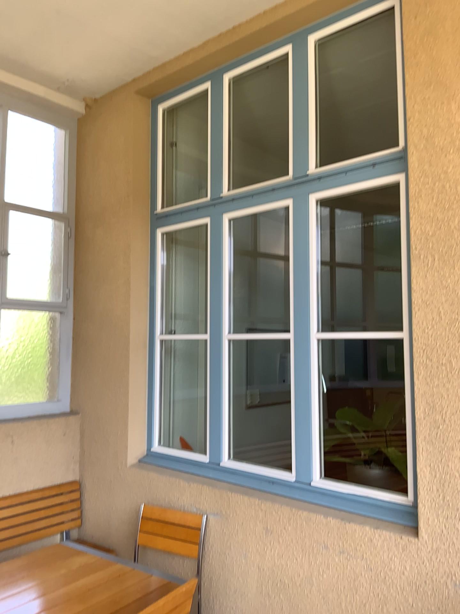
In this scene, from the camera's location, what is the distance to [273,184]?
2861 millimetres

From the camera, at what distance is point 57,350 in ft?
12.7

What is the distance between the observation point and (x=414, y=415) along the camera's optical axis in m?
2.11

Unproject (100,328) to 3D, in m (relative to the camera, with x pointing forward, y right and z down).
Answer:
(3.62, -0.91, 0.20)

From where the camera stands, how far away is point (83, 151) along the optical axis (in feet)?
12.9

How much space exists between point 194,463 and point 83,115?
2721mm

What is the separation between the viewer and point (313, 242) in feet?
8.92

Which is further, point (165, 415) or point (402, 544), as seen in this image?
point (165, 415)

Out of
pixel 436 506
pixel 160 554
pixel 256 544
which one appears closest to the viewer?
pixel 436 506

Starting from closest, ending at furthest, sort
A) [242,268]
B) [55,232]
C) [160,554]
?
[160,554]
[55,232]
[242,268]

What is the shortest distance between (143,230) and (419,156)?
186cm

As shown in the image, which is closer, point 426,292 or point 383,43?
point 426,292

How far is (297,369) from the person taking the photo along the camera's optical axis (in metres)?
2.69

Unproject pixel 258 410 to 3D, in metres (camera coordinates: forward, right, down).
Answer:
(4.61, 0.27, 0.99)

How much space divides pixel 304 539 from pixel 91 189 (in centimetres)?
277

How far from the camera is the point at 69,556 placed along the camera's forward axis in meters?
2.43

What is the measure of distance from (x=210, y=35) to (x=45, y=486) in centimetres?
306

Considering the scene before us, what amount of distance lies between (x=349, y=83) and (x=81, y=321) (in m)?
2.52

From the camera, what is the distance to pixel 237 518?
2719 millimetres

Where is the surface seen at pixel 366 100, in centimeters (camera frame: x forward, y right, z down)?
(370, 99, -144)

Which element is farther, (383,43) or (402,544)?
(383,43)

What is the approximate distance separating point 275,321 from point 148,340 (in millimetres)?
1762

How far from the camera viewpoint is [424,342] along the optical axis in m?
2.11
